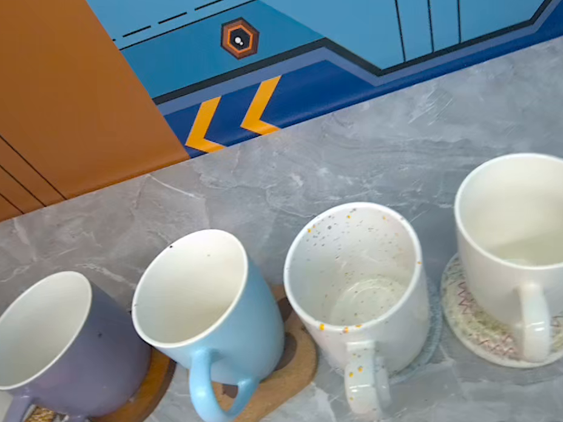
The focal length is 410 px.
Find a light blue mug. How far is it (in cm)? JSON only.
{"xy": [189, 277], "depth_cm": 31.2}
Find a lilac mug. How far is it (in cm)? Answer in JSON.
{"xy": [64, 355], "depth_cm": 28.5}
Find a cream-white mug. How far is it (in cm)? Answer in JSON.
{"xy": [529, 204], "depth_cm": 28.3}
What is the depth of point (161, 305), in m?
0.294
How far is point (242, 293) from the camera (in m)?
0.261
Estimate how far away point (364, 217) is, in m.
0.292
